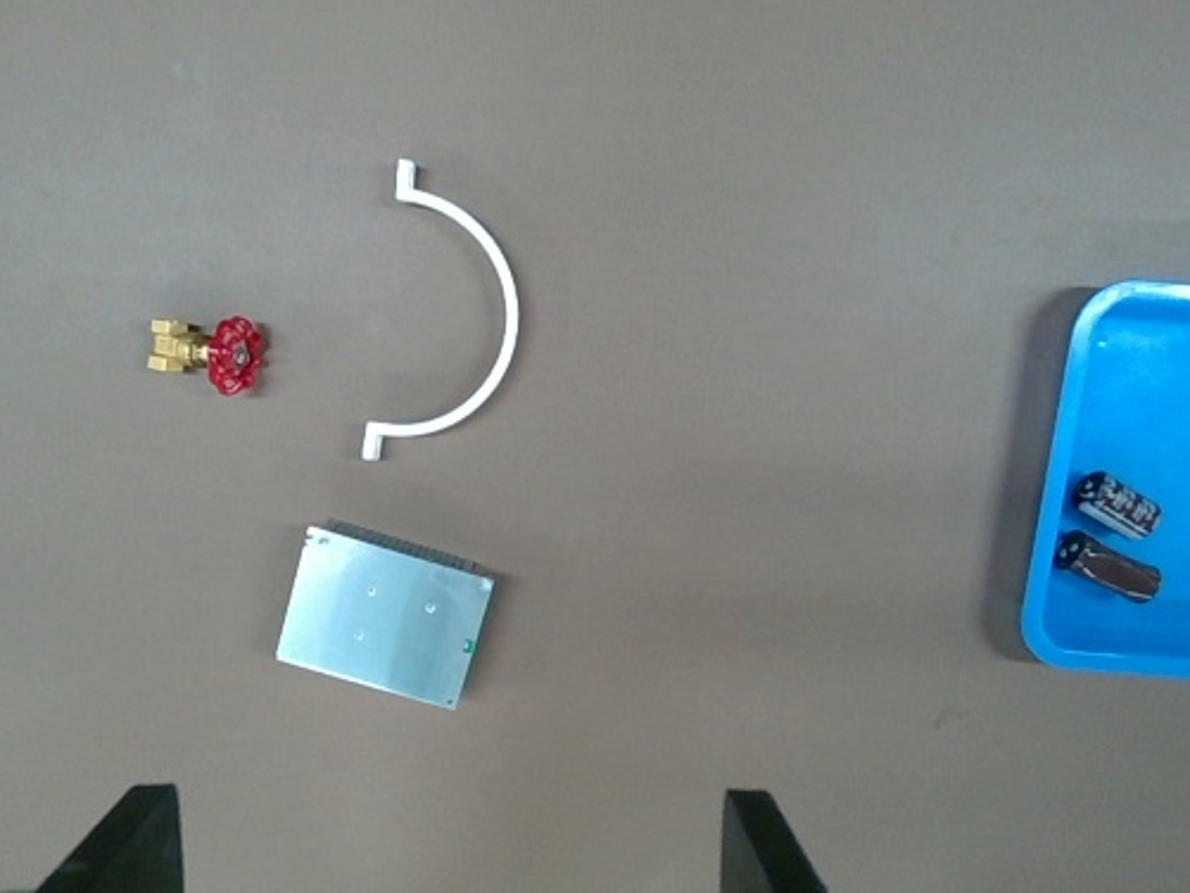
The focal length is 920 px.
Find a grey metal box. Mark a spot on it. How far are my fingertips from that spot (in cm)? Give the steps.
Where the fingertips would meet: at (450, 840), depth ≈ 16.4 cm
Grey metal box: at (388, 611), depth ≈ 62.9 cm
Forward = object depth − fingertip depth = 62.9 − 16.4 = 46.5 cm
Right of the fingertips ≈ -7.2 cm
Down from the fingertips ≈ 1.9 cm
Distance = √(forward² + right² + down²) = √(46.5² + (-7.2)² + 1.9²) = 47.1 cm
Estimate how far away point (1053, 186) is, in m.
0.61
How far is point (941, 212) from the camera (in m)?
0.61
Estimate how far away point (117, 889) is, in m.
0.13
